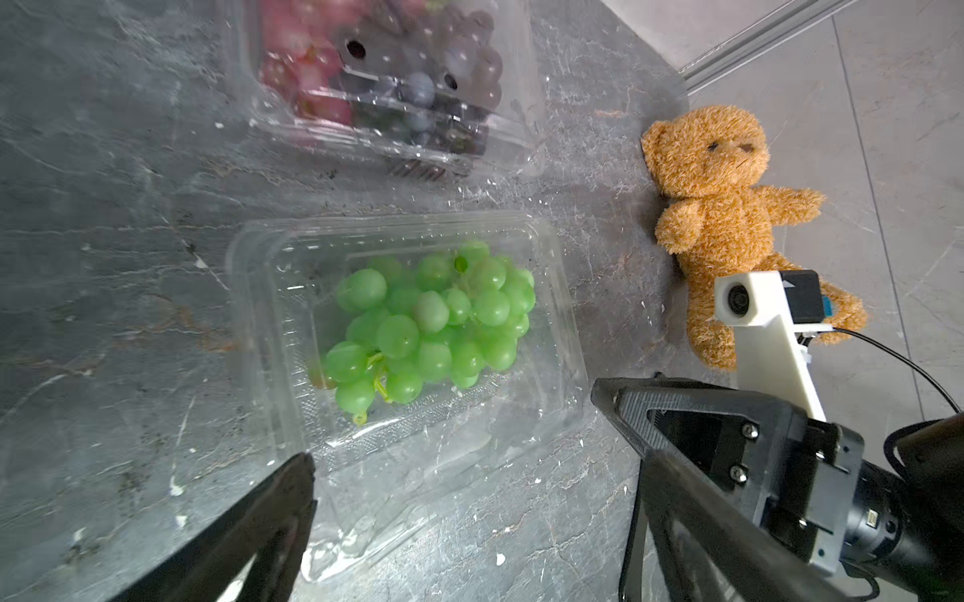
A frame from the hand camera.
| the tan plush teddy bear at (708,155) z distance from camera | 39cm |
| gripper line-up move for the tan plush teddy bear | 27cm to the right, 4cm up |
